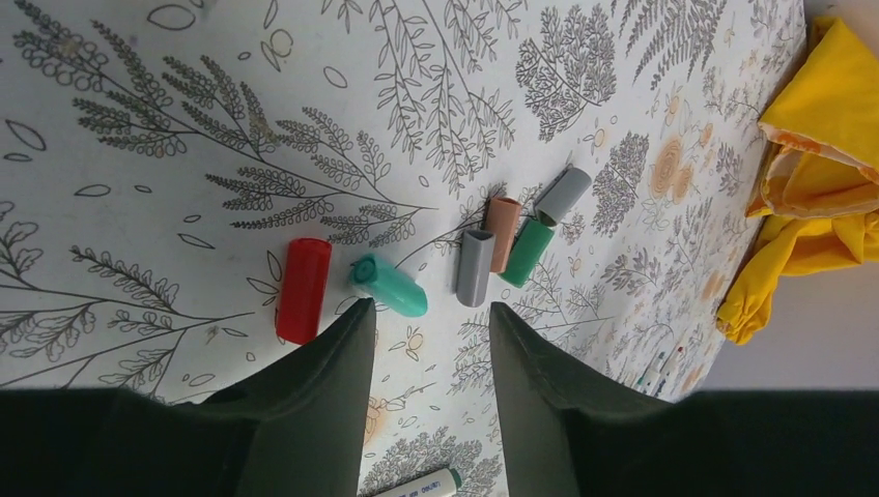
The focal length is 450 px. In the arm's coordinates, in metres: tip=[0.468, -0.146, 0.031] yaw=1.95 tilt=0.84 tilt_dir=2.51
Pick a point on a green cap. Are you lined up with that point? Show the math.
Green cap: at (535, 237)
Spot straight below the gripper: (410, 294)
Gap right in the image ~ 0.072 m
Gap up in the image ~ 0.000 m
Image right, in the arm's axes = (cos(yaw), sin(yaw)) = (cos(1.95), sin(1.95)) = (-0.370, 0.929)
Image up, in the arm's axes = (-sin(yaw), cos(yaw)) = (-0.929, -0.370)
Move = gap right * image right + gap up * image up = 0.072 * (-0.370, 0.929) + 0.000 * (-0.929, -0.370) = (-0.027, 0.067) m
New position = tip + move = (0.468, -0.146) + (-0.027, 0.067) = (0.441, -0.079) m
Length of the move = sqrt((-0.027)**2 + 0.067**2) = 0.072 m
Lined up (within 0.02 m)? 0.072 >= 0.02, so no
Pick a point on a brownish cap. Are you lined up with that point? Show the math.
Brownish cap: at (505, 209)
Spot straight below the gripper: (410, 294)
Gap right in the image ~ 0.049 m
Gap up in the image ~ 0.019 m
Image right, in the arm's axes = (cos(yaw), sin(yaw)) = (cos(1.95), sin(1.95)) = (-0.370, 0.929)
Image up, in the arm's axes = (-sin(yaw), cos(yaw)) = (-0.929, -0.370)
Move = gap right * image right + gap up * image up = 0.049 * (-0.370, 0.929) + 0.019 * (-0.929, -0.370) = (-0.036, 0.038) m
New position = tip + move = (0.468, -0.146) + (-0.036, 0.038) = (0.432, -0.108) m
Length of the move = sqrt((-0.036)**2 + 0.038**2) = 0.052 m
Lined up (within 0.02 m)? 0.052 >= 0.02, so no
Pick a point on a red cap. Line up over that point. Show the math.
Red cap: at (309, 251)
Spot straight below the gripper: (410, 294)
Gap right in the image ~ -0.033 m
Gap up in the image ~ 0.027 m
Image right, in the arm's axes = (cos(yaw), sin(yaw)) = (cos(1.95), sin(1.95)) = (-0.370, 0.929)
Image up, in the arm's axes = (-sin(yaw), cos(yaw)) = (-0.929, -0.370)
Move = gap right * image right + gap up * image up = -0.033 * (-0.370, 0.929) + 0.027 * (-0.929, -0.370) = (-0.013, -0.041) m
New position = tip + move = (0.468, -0.146) + (-0.013, -0.041) = (0.455, -0.187) m
Length of the move = sqrt((-0.013)**2 + (-0.041)**2) = 0.043 m
Already lined up (within 0.02 m)? 0.043 >= 0.02, so no
